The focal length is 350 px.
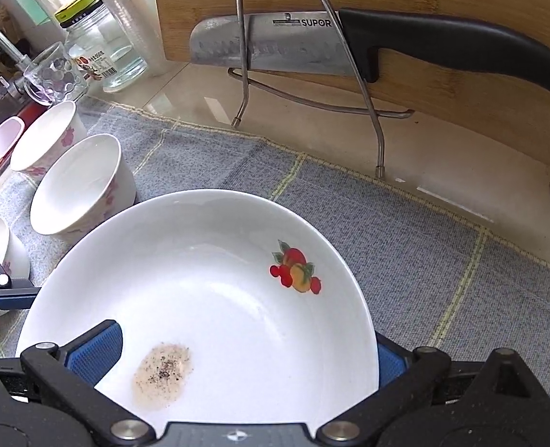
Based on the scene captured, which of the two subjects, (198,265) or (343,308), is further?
(198,265)

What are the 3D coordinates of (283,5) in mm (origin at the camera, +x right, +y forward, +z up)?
(10, 210, 148)

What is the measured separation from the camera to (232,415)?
0.12 m

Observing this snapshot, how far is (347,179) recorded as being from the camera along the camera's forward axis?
0.25 metres

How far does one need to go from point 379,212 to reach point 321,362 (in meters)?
0.13

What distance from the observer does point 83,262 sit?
6.11 inches

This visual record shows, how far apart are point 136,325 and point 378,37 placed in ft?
0.65

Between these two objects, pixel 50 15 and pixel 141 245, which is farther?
pixel 50 15

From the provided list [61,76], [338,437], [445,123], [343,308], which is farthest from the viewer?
[61,76]

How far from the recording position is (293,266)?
0.459 ft

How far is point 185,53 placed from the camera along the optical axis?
11.97 inches

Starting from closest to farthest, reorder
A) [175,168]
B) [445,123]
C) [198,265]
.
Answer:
1. [198,265]
2. [445,123]
3. [175,168]

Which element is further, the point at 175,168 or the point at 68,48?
the point at 68,48

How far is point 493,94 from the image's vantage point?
0.523ft

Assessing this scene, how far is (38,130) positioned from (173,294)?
36.0 cm

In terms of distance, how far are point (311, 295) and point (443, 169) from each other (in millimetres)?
162

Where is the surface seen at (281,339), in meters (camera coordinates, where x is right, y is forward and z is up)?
(0.003, 0.137, -0.046)

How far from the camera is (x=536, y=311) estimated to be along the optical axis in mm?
164

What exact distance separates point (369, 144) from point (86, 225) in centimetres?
22.7

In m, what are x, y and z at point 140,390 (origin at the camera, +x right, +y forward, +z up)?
(-0.059, 0.139, -0.075)

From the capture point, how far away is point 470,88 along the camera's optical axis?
0.550 ft

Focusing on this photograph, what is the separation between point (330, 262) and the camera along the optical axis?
0.13m

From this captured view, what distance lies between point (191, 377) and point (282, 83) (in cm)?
28.6
